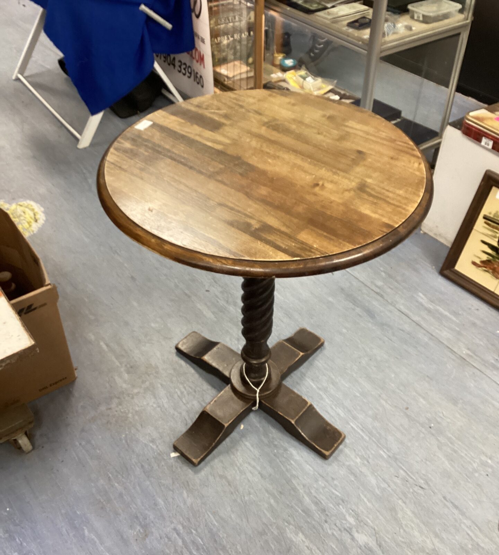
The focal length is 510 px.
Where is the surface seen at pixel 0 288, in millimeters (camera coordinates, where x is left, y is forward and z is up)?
(567, 1151, -25)

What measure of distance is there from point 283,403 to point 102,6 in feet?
5.77

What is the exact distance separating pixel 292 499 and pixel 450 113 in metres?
2.09

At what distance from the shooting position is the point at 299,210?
0.90 metres

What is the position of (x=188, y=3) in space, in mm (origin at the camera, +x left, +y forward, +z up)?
(258, 2143, 1157)

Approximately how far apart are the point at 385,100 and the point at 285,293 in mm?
1123

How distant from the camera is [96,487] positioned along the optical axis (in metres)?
1.28

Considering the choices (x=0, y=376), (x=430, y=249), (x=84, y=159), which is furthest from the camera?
(x=84, y=159)

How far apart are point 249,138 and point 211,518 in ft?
2.94

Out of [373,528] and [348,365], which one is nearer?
[373,528]

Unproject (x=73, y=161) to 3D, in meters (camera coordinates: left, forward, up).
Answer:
(0.84, 2.42, 0.55)

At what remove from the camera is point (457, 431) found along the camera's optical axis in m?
1.38

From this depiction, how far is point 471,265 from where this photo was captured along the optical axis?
1.75 metres

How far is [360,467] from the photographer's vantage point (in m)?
1.32

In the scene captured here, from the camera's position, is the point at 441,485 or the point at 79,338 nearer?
the point at 441,485

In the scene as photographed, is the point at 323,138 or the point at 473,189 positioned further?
the point at 473,189

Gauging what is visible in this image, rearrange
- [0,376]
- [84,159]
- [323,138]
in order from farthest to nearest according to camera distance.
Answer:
1. [84,159]
2. [0,376]
3. [323,138]

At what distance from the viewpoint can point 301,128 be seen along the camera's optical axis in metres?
1.12

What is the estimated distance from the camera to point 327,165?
101cm

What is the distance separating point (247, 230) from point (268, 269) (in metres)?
0.10

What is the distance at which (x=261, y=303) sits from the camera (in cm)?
117

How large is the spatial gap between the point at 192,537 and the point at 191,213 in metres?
0.78

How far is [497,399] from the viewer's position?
4.79 feet
